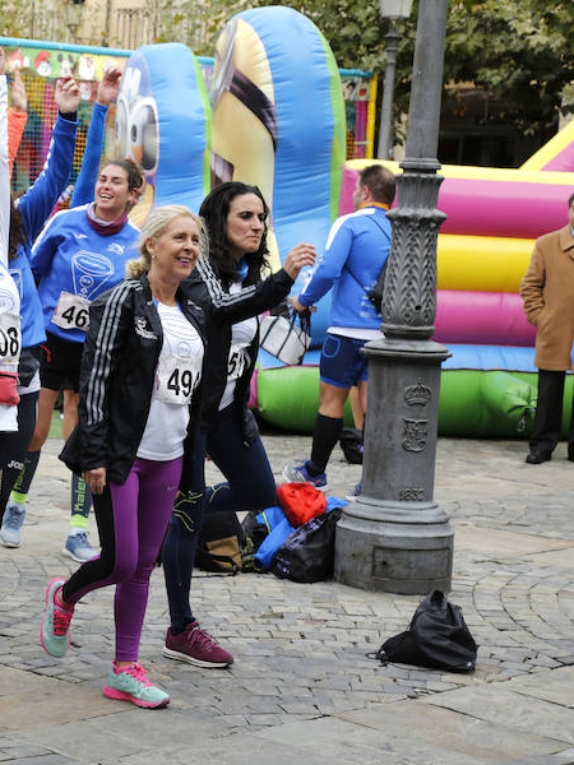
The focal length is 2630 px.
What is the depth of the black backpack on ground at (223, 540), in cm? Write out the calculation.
Endpoints: (221, 512), (222, 574)
Real size ≈ 32.2 cm
Size in pixels = √((222 - 221)² + (574 - 512)²) = 62 px
Depth = focal length × real size / size in pixels = 2630 × 32.2 / 62 = 1365.9 cm
